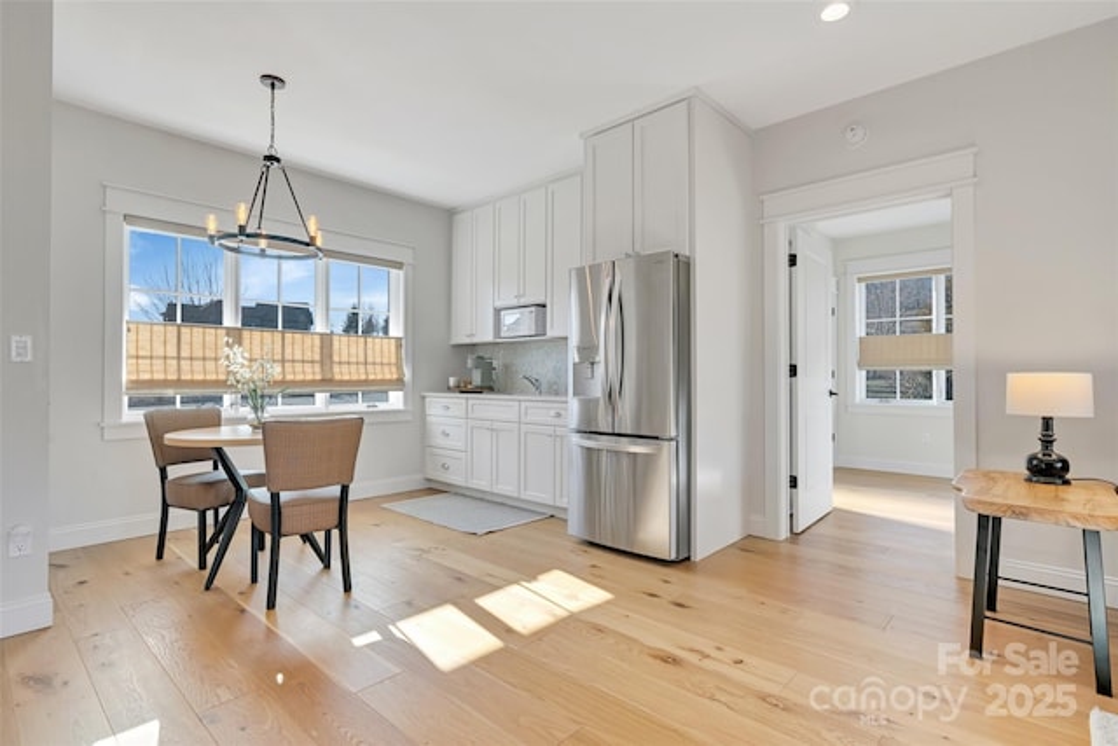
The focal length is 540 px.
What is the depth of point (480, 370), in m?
5.398
